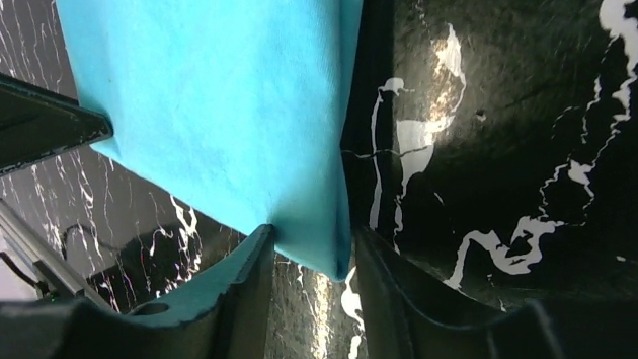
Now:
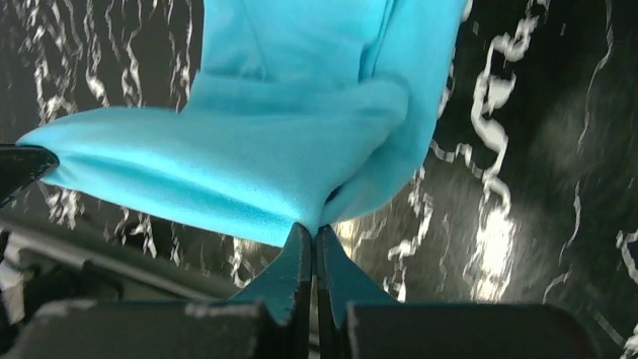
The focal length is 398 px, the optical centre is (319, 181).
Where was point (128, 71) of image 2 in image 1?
hidden
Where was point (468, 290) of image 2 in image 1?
out of view
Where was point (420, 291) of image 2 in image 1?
out of view
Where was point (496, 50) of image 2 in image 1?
[475, 247]
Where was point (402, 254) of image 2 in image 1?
out of view
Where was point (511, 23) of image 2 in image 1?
[508, 209]
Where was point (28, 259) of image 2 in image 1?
[39, 274]
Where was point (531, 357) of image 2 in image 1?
on the gripper
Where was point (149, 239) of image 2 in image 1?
[113, 299]
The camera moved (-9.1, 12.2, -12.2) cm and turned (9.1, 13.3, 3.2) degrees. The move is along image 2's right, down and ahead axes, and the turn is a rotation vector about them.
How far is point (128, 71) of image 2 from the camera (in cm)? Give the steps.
In image 1: hidden, so can't triangulate
Estimated depth ≈ 39.3 cm
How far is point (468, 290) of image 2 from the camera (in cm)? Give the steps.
In image 1: out of view, so can't triangulate
Estimated depth ≈ 29.1 cm
